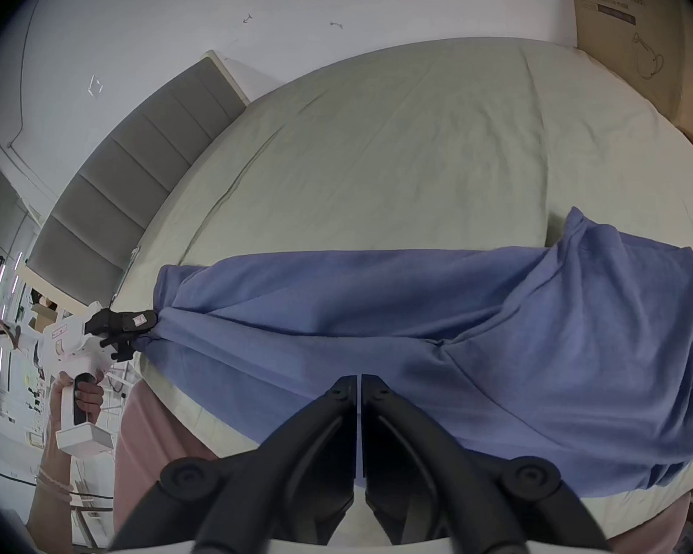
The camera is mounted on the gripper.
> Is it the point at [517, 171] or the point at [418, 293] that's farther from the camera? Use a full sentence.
Out of the point at [517, 171] and the point at [418, 293], the one further from the camera is the point at [517, 171].
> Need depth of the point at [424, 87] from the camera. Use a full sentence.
The point at [424, 87] is at a depth of 331 millimeters.
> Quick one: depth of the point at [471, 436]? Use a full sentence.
Looking through the camera, the point at [471, 436] is about 105 millimeters away.
